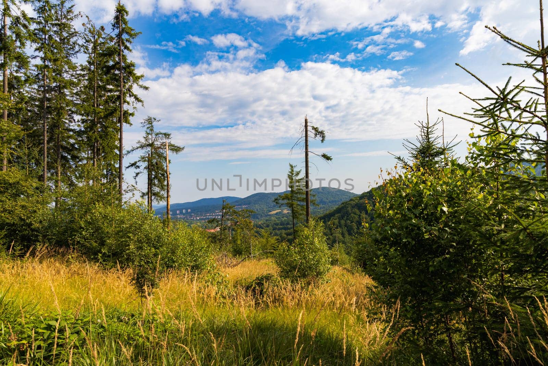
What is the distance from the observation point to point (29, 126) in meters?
21.4

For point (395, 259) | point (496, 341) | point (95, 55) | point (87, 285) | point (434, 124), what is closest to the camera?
point (496, 341)

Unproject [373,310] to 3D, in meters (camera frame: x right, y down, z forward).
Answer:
(1.38, 1.75, 3.62)

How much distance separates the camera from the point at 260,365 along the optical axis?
2520 millimetres

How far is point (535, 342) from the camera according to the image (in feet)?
7.15

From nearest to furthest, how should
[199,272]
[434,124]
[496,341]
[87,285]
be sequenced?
[496,341]
[87,285]
[434,124]
[199,272]

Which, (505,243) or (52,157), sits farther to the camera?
(52,157)

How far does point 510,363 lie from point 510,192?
1621 millimetres

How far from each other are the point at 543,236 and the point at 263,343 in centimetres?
289

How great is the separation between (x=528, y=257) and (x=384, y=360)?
6.31 feet

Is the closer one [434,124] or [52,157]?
[434,124]

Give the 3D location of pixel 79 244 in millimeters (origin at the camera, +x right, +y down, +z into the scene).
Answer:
(-8484, 2686, 11453)

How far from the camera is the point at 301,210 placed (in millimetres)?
29250

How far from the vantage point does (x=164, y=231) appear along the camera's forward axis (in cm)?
1113

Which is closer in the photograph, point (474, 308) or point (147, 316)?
point (474, 308)

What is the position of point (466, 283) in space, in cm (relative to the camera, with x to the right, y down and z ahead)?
(204, 106, 278)

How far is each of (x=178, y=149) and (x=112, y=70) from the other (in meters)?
6.57

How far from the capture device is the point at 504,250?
252 centimetres

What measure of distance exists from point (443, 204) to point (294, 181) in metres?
26.8

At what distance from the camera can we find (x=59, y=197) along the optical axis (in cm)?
1374

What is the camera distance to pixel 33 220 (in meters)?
12.3

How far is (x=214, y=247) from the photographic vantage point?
2180 centimetres

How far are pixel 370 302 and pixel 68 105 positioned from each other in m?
23.8
